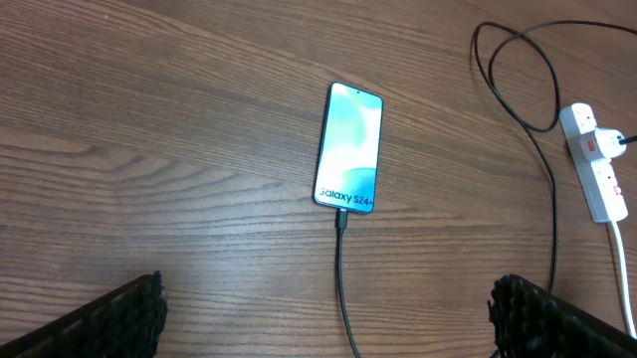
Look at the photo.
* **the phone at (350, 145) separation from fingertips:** 30.9 cm
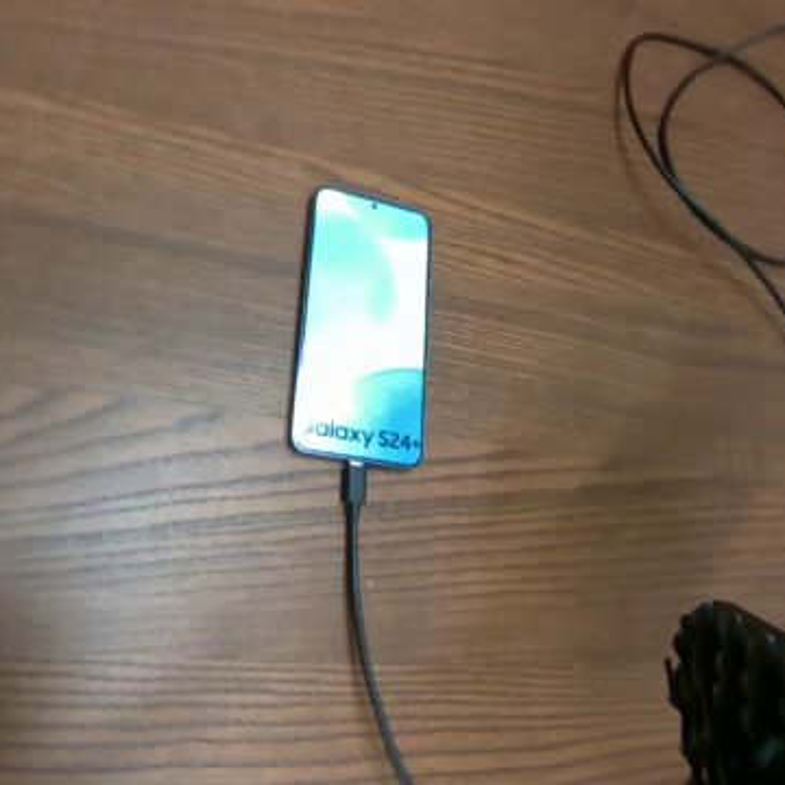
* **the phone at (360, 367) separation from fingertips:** 29.9 cm
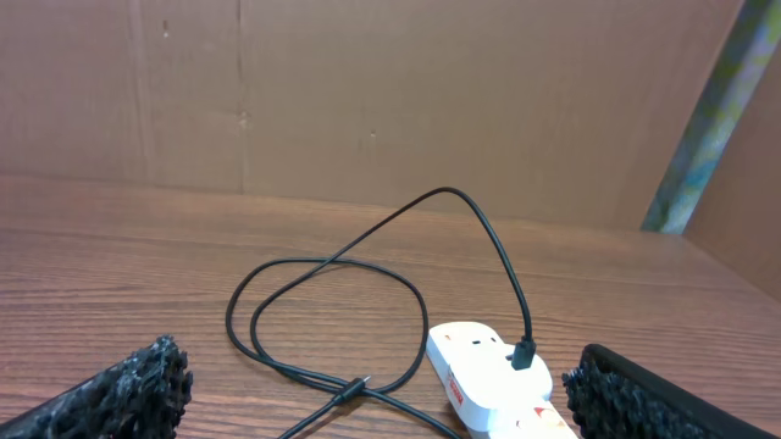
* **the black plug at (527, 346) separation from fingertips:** 20.2 cm
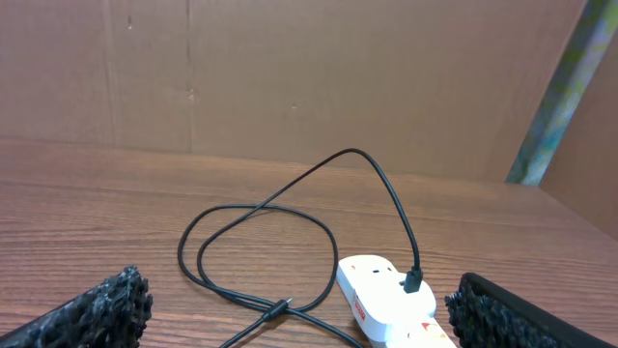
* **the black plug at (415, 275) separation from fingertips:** 20.2 cm
